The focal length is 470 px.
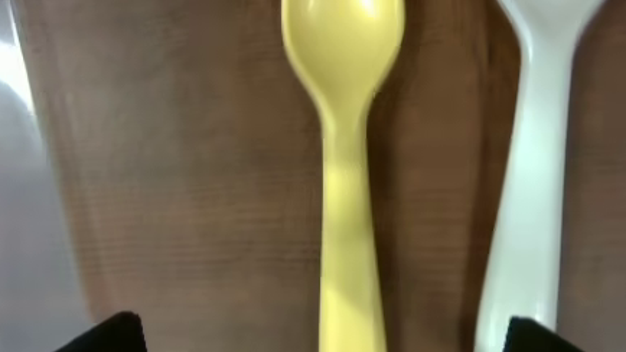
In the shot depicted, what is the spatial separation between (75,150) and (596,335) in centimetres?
17.3

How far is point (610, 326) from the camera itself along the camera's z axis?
0.14 meters

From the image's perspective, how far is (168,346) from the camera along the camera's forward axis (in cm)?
16.5

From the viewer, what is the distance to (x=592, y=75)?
123 mm

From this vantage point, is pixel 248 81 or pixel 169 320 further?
pixel 169 320

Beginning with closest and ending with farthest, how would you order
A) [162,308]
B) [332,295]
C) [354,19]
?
[354,19]
[332,295]
[162,308]

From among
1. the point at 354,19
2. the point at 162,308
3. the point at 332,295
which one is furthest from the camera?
the point at 162,308

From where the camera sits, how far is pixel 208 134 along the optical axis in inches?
5.79

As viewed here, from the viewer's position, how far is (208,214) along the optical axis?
152 millimetres

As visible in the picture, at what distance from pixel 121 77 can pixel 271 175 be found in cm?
5.7

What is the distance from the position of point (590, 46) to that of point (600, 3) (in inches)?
0.44

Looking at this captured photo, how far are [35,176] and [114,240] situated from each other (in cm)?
3.5

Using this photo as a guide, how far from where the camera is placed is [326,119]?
12.8 cm

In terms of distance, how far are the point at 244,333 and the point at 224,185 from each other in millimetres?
51

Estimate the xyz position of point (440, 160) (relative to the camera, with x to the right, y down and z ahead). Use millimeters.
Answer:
(37, -4, 135)

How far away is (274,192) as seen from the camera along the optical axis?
0.481 feet

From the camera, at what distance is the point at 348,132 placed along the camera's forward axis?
128 millimetres

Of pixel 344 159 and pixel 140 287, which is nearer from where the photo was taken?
pixel 344 159

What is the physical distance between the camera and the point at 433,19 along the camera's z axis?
5.05 inches

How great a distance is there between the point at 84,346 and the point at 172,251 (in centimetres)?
8.2

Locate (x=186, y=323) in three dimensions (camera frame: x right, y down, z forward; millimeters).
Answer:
(-43, 50, 161)

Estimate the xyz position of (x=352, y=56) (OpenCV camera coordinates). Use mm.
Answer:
(10, -31, 121)
